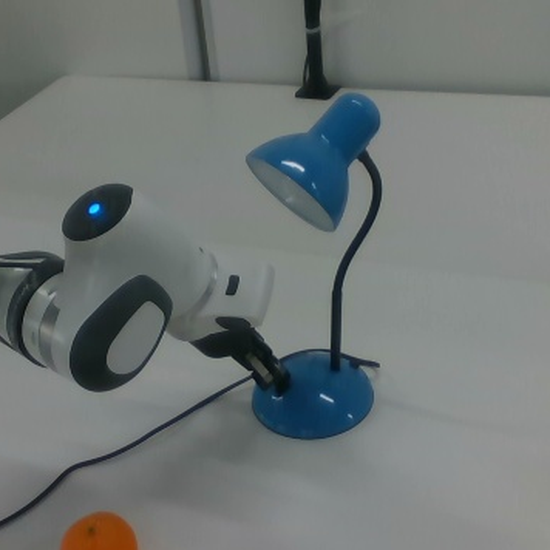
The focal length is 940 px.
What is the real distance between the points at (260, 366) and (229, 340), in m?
0.05
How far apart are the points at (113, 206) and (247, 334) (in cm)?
22.3
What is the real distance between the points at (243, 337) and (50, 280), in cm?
21.0
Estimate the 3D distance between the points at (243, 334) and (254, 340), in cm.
4.3
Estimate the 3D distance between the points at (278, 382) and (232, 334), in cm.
13.9
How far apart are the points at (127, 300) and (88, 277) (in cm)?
3.9
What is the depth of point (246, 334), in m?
0.95
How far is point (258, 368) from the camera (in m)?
0.97
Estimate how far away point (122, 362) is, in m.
0.82
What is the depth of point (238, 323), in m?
0.88
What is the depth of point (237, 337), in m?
0.94
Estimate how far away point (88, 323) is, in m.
0.80
